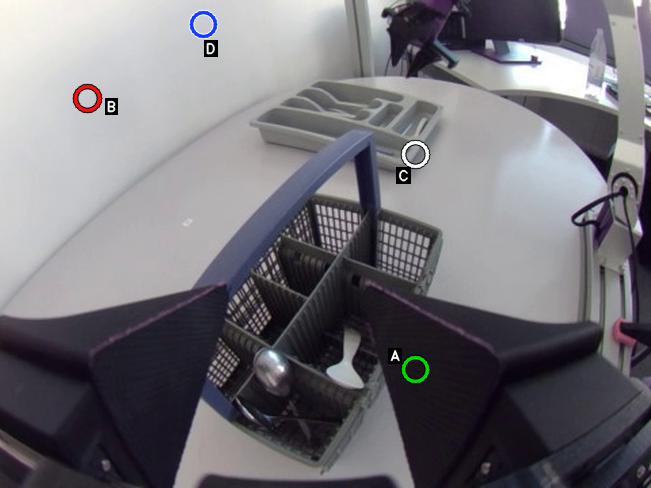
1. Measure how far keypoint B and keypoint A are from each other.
28.7 inches
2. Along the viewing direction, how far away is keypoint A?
2.7 inches
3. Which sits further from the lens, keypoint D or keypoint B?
Keypoint D
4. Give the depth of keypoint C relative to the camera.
20.5 inches
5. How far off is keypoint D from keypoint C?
25.0 inches
